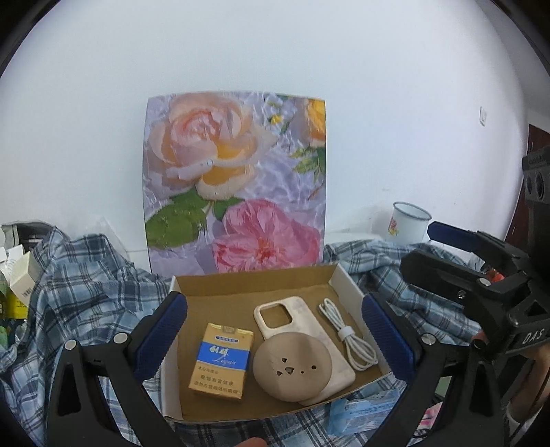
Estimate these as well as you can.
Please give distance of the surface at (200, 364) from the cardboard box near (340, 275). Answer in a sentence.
As the crow flies, the surface at (200, 364) to the cardboard box near (340, 275) is 22.5 cm.
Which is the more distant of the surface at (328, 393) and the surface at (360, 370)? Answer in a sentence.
Of the surface at (328, 393) and the surface at (360, 370), the one farther from the camera is the surface at (360, 370).
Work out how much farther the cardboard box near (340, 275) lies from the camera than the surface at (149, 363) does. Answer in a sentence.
In this image, the cardboard box near (340, 275) is behind the surface at (149, 363) by roughly 23.9 cm.
